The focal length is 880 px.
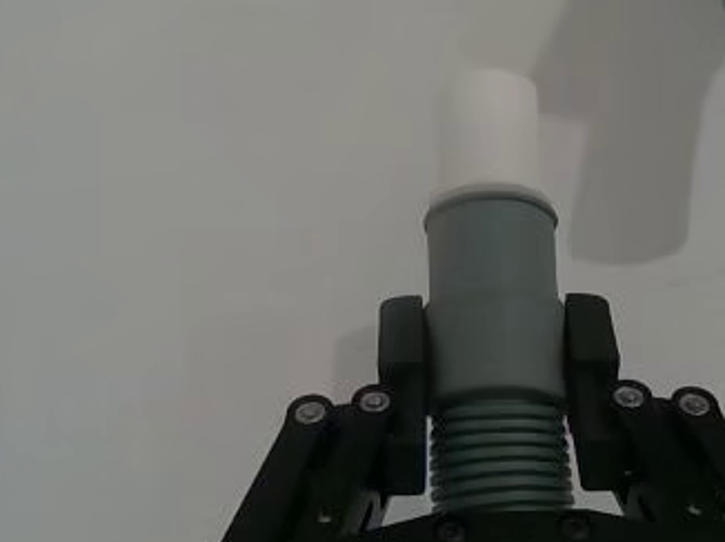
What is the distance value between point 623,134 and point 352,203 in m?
0.088

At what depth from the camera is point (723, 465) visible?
127 millimetres

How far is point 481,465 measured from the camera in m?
0.144

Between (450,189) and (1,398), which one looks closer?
(450,189)

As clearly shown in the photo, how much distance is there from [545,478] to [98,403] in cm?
17.8

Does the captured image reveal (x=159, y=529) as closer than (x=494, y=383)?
No

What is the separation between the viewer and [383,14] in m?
0.305

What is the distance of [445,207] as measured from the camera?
162 millimetres

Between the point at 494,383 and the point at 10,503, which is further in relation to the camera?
the point at 10,503

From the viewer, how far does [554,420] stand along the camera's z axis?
148 millimetres

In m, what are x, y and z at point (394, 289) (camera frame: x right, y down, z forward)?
(0.010, 0.006, 0.271)

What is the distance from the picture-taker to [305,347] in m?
0.271

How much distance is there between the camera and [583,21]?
0.278 meters

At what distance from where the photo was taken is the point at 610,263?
0.250 metres

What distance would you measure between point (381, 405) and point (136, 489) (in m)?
0.146

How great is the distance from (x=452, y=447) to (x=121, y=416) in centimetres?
15.9

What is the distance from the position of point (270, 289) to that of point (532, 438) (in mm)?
150

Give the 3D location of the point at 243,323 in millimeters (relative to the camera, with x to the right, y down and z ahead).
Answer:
(-36, 16, 280)

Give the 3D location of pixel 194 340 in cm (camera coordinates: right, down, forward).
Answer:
(-5.1, 2.2, 28.2)

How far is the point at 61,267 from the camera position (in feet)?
1.003
